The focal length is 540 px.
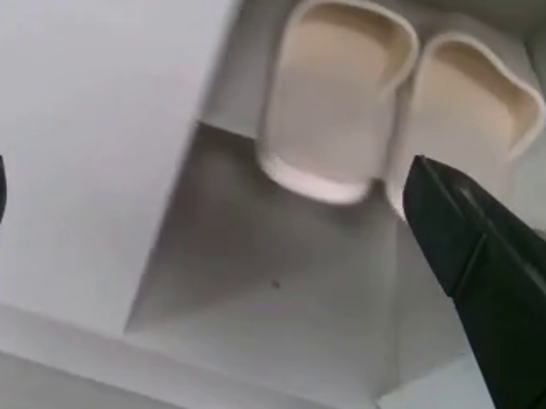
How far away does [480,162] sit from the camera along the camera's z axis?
36.9cm

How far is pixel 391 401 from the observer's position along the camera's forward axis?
495 mm

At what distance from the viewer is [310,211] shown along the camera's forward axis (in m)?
0.58

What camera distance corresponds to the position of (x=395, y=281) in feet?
1.89

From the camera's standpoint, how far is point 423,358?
19.59 inches

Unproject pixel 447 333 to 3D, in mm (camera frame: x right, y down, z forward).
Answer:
(138, 105, 471)

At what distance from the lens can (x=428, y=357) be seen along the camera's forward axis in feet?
1.61

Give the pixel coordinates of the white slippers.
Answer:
(332,86)

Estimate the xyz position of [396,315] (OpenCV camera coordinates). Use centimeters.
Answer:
(11.6, 10.8, 55.6)

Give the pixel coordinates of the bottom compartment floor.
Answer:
(258,284)

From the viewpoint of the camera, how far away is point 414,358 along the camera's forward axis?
508 millimetres

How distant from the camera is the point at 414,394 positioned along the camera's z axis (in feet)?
1.54
